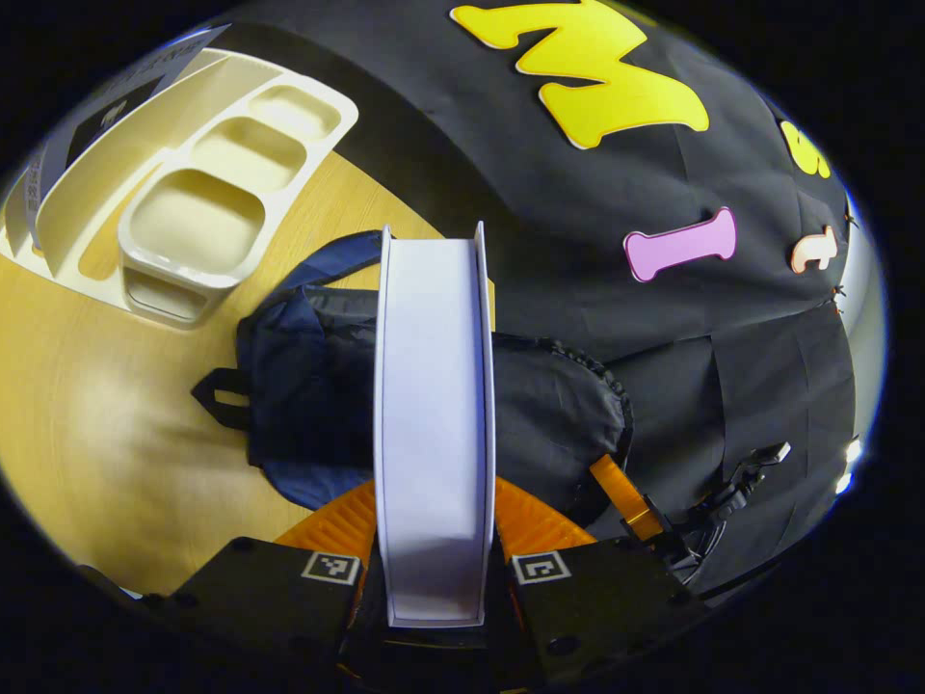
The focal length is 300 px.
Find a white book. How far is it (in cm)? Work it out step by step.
Position in the image: (431, 423)
Endpoints: (373, 426), (493, 426)
Apparent size = 493 − 373 = 120 px
True size ≈ 3.9 cm
Distance from the camera = focal length × true size / apparent size = 300 × 3.9 / 120 = 9.8 cm
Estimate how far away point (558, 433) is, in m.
0.28
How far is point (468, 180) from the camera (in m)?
0.43
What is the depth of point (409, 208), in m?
0.50
